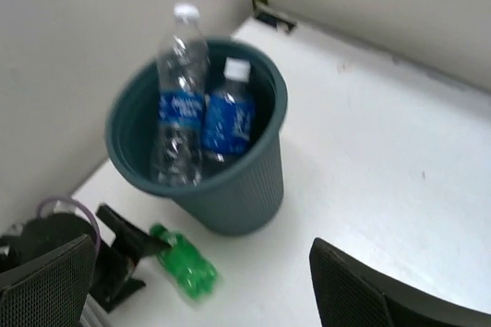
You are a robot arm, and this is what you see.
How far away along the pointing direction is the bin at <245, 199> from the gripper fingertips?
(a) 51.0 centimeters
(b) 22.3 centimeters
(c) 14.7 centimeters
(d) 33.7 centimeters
b
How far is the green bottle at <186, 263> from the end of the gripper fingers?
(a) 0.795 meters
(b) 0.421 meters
b
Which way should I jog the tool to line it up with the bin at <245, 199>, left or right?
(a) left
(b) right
b
